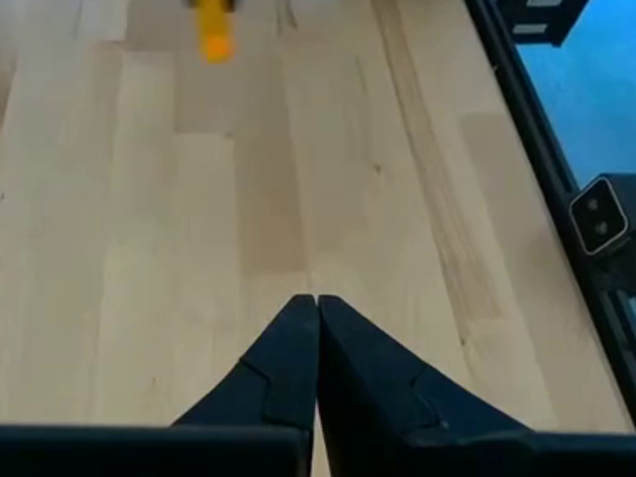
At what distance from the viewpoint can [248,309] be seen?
0.372m

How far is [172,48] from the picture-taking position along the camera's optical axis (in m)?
0.503

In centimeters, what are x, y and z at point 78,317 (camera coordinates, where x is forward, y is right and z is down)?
(35.2, -16.1, 5.3)

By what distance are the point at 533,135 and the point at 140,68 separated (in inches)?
13.84

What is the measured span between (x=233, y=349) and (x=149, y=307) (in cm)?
6.5

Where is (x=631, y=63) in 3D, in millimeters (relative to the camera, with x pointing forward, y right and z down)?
(1599, 873, -493)

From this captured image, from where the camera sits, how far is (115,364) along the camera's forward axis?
0.339m

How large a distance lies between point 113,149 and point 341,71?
0.221 meters

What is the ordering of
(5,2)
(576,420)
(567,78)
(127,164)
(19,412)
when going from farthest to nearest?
(567,78), (5,2), (127,164), (576,420), (19,412)

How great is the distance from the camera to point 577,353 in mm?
387

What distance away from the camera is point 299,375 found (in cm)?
7.1

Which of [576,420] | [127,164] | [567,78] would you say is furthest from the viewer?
[567,78]

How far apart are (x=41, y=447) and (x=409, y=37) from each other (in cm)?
56.8

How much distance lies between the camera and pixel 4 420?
1.025 ft

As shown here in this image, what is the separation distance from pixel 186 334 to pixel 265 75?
25.9cm

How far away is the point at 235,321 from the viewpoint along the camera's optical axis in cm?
36.6

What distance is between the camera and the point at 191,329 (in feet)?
1.176

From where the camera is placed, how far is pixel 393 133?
47.6 cm

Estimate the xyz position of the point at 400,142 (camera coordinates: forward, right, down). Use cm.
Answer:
(47.2, 6.9, -8.2)

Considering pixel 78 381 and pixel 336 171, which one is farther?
pixel 336 171

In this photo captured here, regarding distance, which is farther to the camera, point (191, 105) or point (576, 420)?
point (191, 105)

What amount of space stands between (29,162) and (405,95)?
1.079ft

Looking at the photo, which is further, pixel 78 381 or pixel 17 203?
pixel 17 203
